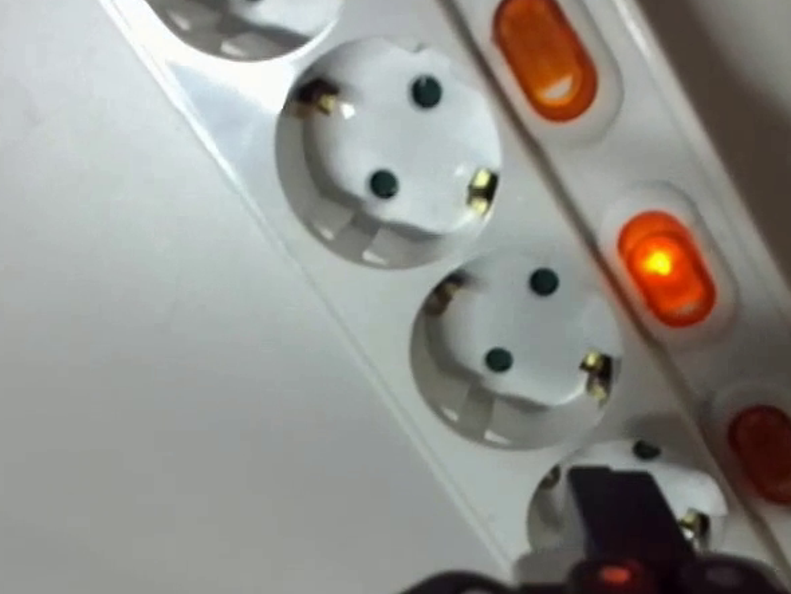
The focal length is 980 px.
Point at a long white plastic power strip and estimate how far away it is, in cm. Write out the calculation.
Position in the image: (436, 196)
Edges: (364, 363), (699, 125)
Size in pixels = √((699 - 364)² + (363 - 125)²) = 411 px
Physical size ≈ 7.4 cm
Depth = focal length · physical size / size in pixels = 980 · 7.4 / 411 = 17.6 cm
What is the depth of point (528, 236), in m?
0.176
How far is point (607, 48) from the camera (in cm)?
16.1
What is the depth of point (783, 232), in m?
0.204
